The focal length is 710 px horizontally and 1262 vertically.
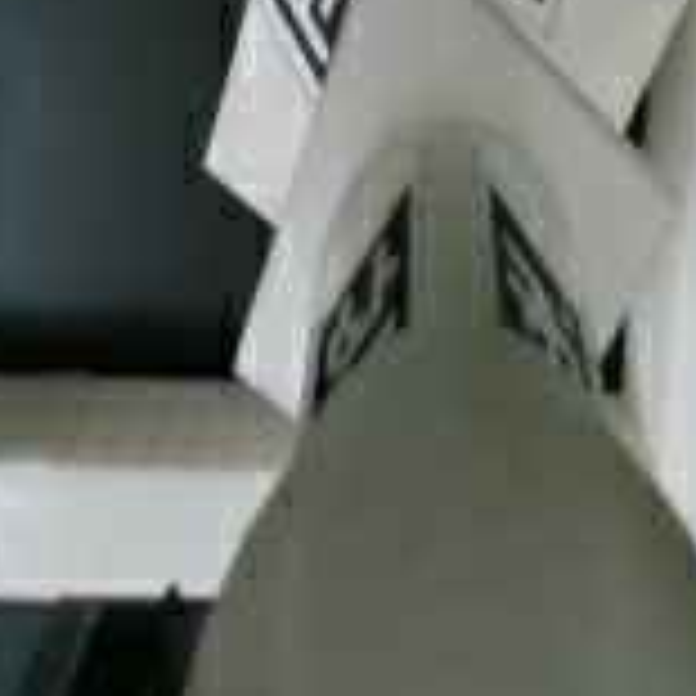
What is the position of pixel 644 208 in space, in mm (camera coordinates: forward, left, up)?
(123, -53, 14)

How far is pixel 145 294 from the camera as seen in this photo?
20.0 cm

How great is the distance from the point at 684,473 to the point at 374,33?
0.10 metres

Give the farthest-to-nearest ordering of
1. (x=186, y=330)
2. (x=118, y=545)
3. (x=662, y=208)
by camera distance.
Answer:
(x=186, y=330) → (x=118, y=545) → (x=662, y=208)

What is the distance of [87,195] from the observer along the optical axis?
0.637 ft

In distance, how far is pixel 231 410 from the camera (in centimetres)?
19.2

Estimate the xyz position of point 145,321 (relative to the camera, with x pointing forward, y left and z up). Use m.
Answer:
(0.201, 0.055, 0.004)

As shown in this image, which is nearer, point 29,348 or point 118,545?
point 118,545

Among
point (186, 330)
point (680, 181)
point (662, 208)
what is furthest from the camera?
point (186, 330)

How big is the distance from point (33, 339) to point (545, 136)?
145 mm

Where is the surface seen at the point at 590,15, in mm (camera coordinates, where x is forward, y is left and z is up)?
(143, -51, 39)

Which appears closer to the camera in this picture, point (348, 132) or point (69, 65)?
point (348, 132)

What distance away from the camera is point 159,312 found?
201 mm

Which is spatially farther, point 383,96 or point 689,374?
point 689,374

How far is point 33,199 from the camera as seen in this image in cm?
19.5

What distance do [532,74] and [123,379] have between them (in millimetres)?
126

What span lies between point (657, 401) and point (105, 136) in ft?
0.48

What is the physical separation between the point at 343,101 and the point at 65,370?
107 millimetres

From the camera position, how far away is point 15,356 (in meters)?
0.20

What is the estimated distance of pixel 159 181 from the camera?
0.19m

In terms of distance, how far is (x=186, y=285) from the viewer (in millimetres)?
199

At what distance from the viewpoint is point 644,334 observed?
0.599ft

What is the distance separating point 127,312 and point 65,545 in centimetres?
3.9
